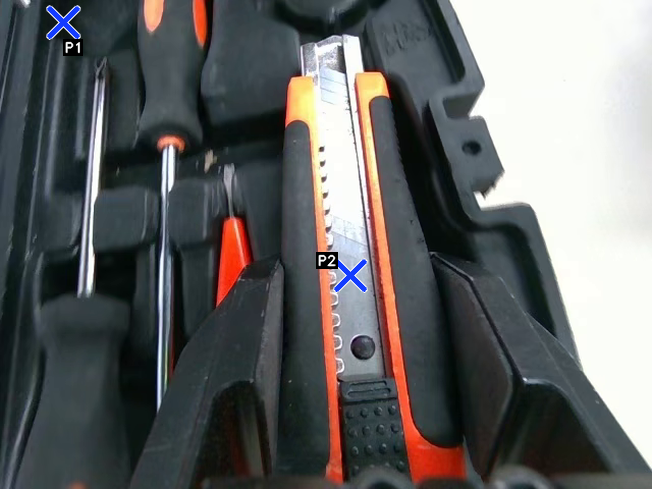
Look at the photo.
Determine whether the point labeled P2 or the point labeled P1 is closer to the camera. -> the point labeled P2
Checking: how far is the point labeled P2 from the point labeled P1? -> 14.6 cm
